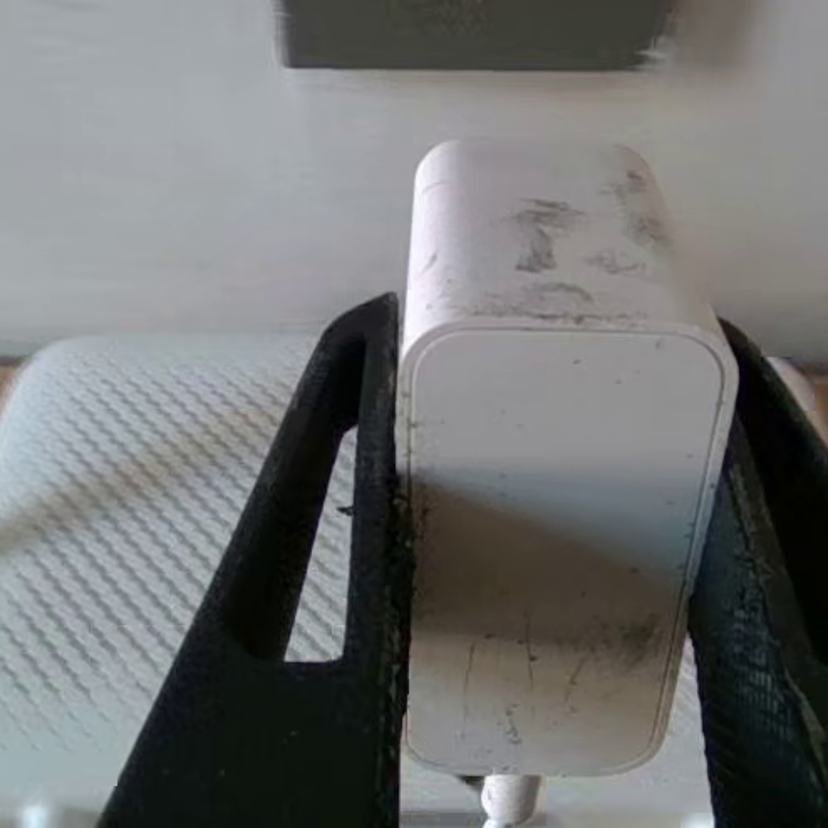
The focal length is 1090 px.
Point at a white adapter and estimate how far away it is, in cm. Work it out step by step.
Pixel: (569, 367)
Edge pixels: (401, 453), (721, 462)
Size in pixels = sqrt((721 - 401)^2 + (462 - 453)^2) = 320 px
Real size: about 2.8 cm
Distance from the camera = focal length * real size / size in pixels = 1090 * 2.8 / 320 = 9.5 cm
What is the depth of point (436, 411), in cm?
9.3
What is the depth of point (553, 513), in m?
0.097
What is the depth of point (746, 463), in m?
0.094
